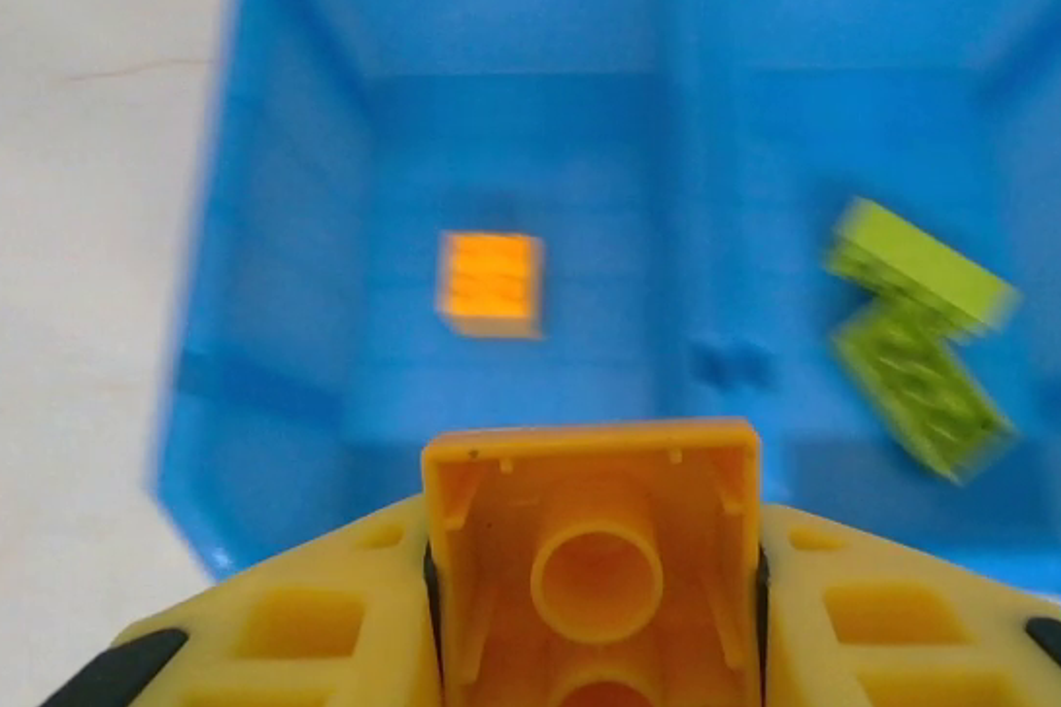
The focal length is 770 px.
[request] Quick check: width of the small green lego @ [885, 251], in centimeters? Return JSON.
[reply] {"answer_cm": 2.6}
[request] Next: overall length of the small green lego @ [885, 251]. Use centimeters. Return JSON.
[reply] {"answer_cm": 6.8}
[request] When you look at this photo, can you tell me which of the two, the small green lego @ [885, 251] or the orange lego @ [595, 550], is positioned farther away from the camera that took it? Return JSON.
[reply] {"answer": "small green lego"}
